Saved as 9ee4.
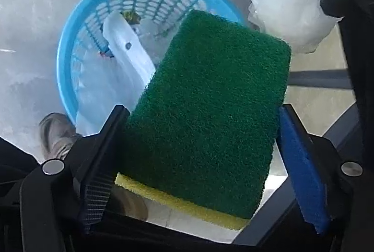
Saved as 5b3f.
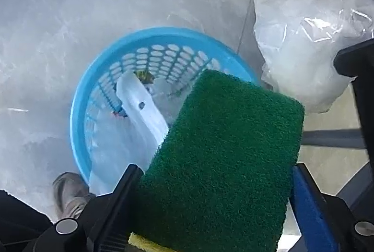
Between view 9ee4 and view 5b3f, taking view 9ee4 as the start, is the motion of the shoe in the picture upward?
No
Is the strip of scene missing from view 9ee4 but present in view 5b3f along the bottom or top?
Top
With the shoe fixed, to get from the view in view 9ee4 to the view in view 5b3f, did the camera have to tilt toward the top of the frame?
Yes
